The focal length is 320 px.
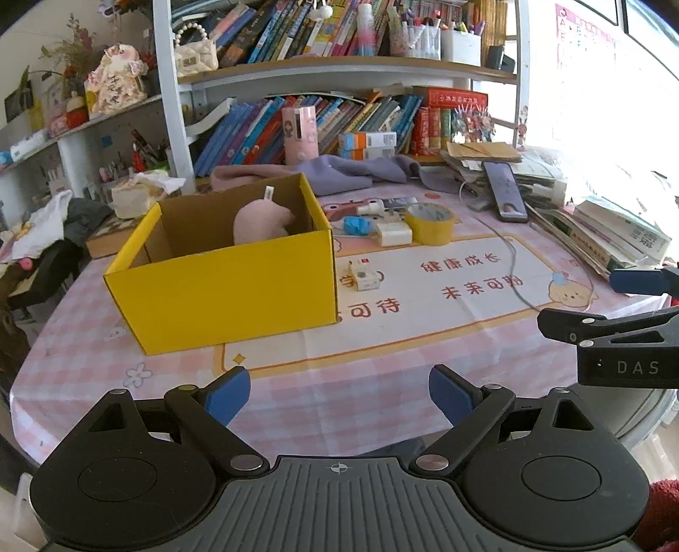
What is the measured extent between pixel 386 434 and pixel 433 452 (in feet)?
1.144

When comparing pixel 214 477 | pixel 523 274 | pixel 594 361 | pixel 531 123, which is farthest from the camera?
pixel 531 123

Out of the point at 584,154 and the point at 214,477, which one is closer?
the point at 214,477

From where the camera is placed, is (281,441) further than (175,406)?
Yes

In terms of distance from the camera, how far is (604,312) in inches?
13.51

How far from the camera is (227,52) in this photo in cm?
57.8

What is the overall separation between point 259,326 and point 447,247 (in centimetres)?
32.2

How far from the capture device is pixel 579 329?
5.07 inches

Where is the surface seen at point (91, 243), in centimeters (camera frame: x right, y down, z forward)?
(-52.8, -10.4, 51.1)

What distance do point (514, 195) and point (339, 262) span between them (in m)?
0.423

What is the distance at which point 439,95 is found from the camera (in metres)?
0.759

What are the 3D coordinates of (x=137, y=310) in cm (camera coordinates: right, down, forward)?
(-21.2, 1.8, 28.1)

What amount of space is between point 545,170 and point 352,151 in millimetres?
499

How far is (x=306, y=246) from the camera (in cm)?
28.9

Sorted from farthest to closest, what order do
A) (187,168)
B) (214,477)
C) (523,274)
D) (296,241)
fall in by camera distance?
(187,168) → (523,274) → (296,241) → (214,477)

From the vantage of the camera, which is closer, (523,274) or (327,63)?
(523,274)

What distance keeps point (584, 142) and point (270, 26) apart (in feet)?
4.664

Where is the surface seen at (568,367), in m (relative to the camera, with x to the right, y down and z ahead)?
(0.332, 0.109, 0.365)

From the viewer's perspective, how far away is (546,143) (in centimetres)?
105.0

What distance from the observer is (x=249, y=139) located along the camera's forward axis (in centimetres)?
73.9

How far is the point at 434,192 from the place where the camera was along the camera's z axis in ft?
2.275

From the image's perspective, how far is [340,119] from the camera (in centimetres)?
75.1

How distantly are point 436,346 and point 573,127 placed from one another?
1438 millimetres
